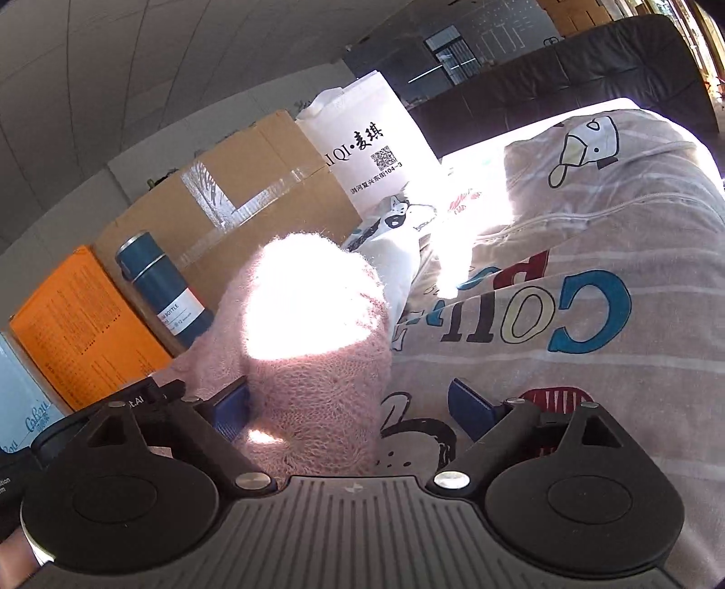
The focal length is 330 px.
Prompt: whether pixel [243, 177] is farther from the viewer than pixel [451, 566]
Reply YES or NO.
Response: YES

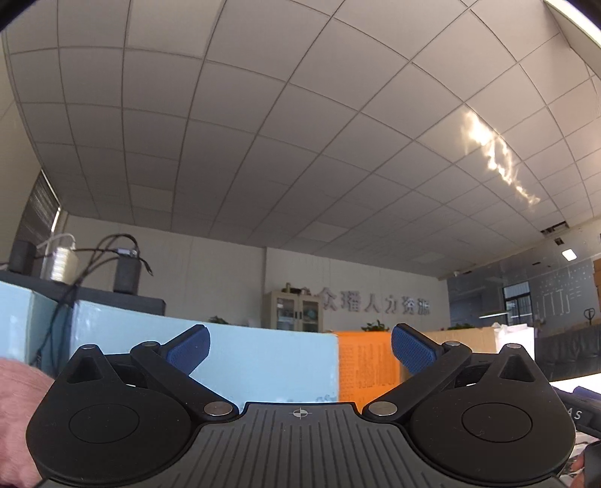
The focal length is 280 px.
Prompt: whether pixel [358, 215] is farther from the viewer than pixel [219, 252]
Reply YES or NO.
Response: NO

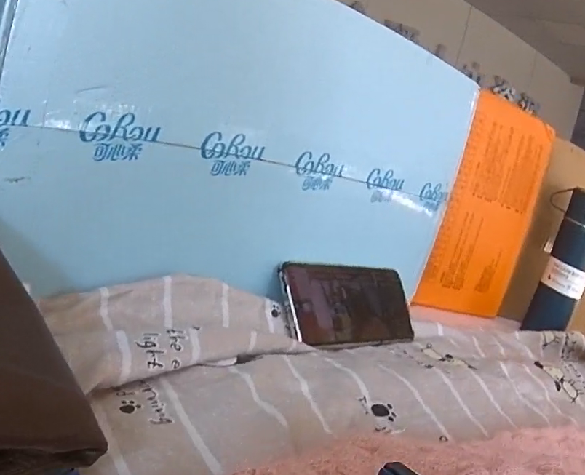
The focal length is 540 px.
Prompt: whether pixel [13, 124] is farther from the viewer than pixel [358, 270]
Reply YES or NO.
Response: NO

